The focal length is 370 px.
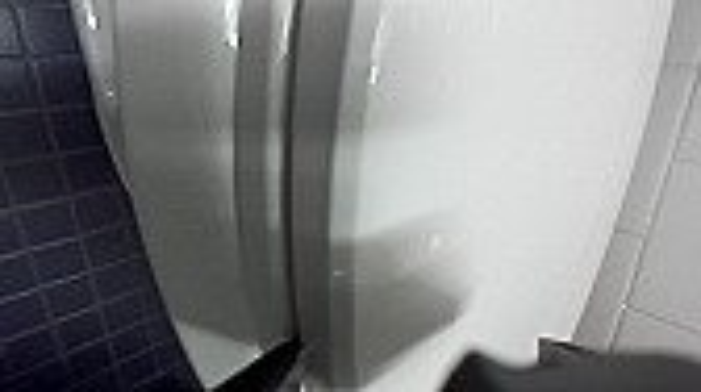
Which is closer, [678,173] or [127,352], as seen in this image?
[678,173]

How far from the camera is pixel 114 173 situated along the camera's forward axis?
475 millimetres

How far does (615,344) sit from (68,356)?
66.5cm

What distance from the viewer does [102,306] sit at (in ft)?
1.65

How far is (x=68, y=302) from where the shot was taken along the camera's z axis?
47.3 cm

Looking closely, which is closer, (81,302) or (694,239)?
(694,239)

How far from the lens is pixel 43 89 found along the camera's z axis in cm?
40.6

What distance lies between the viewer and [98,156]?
0.46 metres

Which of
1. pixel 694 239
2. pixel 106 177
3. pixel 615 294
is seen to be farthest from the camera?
pixel 106 177

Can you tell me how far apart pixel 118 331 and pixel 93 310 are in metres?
0.05

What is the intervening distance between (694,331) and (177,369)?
674mm

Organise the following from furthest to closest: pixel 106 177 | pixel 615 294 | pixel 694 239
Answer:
pixel 106 177
pixel 615 294
pixel 694 239

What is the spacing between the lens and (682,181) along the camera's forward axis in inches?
13.15

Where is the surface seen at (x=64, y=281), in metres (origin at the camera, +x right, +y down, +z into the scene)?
(-0.351, 0.094, 0.464)

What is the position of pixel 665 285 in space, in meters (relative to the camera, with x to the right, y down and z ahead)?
(0.308, 0.076, 0.357)

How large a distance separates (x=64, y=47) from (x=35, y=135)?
0.10 meters

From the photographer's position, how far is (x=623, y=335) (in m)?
0.39

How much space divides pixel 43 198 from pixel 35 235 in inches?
1.79

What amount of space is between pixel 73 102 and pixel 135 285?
25.4cm

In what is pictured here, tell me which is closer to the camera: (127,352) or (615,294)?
(615,294)

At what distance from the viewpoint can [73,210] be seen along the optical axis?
17.82 inches

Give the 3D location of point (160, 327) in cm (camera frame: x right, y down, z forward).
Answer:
(-28.3, 18.5, 57.1)

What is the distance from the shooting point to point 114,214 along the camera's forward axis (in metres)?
0.49
